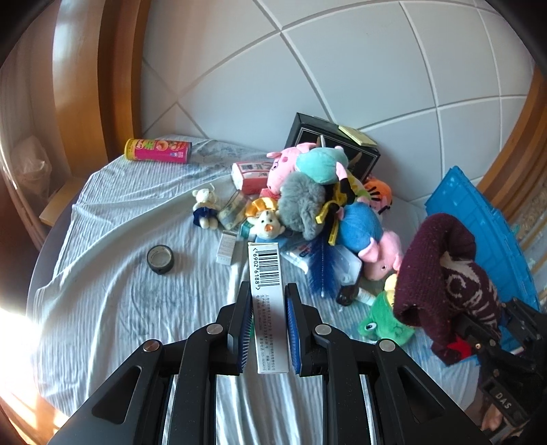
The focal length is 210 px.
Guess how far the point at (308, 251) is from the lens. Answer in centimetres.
The depth is 45.3 cm.

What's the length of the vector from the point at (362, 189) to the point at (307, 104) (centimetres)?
It comes to 33.0 cm.

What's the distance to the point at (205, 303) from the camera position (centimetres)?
Approximately 35.1 cm.

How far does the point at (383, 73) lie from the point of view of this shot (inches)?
The camera is 17.9 in from the point at (383, 73).

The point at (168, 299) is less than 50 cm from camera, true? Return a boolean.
true

